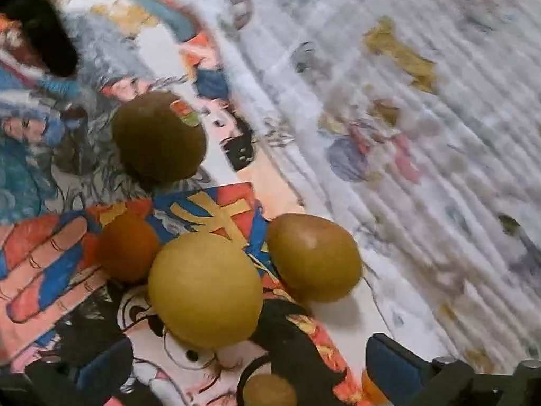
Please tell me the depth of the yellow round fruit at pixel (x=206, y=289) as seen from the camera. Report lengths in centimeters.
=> 18.1 cm.
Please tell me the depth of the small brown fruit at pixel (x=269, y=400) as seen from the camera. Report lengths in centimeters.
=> 19.5 cm.
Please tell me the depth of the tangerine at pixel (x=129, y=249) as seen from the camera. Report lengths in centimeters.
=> 19.4 cm.
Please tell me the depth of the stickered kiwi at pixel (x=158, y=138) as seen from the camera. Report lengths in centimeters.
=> 23.0 cm.
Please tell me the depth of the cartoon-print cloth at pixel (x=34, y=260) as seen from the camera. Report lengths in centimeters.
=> 18.1 cm.
